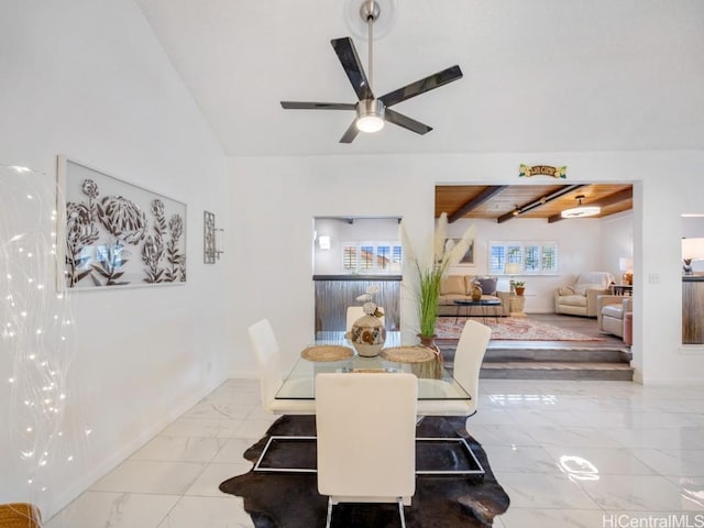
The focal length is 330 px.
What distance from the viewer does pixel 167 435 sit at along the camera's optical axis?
2.46m

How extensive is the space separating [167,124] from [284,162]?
132cm

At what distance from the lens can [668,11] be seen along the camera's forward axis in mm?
2262

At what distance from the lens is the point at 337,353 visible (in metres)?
2.25

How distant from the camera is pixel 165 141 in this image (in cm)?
260

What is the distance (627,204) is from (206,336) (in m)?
7.88

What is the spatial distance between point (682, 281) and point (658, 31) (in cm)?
255

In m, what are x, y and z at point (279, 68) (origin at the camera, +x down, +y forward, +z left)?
(-1.60, 2.70, 0.59)

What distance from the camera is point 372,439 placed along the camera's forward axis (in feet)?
4.21

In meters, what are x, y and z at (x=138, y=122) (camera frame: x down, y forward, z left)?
(-0.99, 2.29, 1.49)

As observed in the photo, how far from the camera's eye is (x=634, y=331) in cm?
366

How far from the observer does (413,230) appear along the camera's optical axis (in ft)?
12.0

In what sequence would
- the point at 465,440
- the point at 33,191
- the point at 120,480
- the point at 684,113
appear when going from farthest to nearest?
the point at 684,113 > the point at 465,440 > the point at 120,480 > the point at 33,191

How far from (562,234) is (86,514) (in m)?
9.19

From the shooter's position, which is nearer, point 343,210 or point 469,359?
point 469,359

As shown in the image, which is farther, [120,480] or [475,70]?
[475,70]

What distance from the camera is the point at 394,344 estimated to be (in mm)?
2561

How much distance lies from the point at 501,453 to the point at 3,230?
2.98 meters

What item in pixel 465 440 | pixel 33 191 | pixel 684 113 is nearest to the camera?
pixel 33 191

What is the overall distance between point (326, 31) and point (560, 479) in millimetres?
3328

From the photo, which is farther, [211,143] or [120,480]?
[211,143]

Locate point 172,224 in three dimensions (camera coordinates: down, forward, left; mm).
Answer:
(-322, 2709, 1481)

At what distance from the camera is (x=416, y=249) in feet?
12.1
